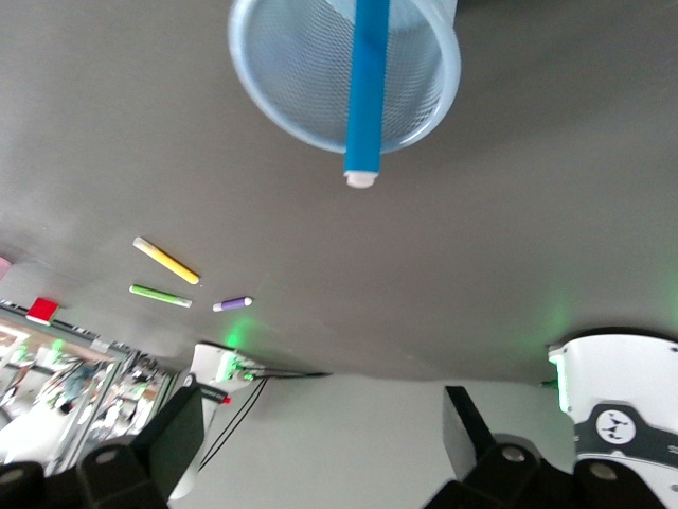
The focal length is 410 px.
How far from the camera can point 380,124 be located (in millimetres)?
176

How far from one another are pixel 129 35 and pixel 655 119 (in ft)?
1.178

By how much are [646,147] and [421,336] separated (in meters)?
0.495

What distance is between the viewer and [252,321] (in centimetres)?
89.3

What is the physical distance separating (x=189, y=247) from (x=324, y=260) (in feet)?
0.719

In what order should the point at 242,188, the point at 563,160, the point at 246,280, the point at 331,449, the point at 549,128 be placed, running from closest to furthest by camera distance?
1. the point at 549,128
2. the point at 563,160
3. the point at 242,188
4. the point at 246,280
5. the point at 331,449

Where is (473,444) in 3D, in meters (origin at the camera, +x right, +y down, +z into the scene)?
(0.036, 0.052, 0.112)

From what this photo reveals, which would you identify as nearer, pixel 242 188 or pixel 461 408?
pixel 461 408

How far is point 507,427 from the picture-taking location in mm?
826

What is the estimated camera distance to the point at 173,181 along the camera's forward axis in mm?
456

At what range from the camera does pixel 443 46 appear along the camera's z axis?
135 millimetres

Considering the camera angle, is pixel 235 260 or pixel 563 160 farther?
pixel 235 260

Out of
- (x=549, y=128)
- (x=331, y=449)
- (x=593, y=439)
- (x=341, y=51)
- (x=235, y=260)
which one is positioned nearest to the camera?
(x=341, y=51)

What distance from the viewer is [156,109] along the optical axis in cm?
35.7

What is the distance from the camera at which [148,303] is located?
38.17 inches

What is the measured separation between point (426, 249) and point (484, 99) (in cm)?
20.8

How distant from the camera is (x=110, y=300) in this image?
1.044m

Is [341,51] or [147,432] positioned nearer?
[147,432]

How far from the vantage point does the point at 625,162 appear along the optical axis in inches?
11.34

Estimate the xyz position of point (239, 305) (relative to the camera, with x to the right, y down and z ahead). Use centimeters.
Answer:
(-19.2, 9.4, 77.2)

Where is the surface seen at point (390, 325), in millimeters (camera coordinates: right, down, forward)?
(82, 117, 696)

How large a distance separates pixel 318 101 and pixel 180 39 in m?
0.155

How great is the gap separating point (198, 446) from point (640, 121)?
0.306 metres
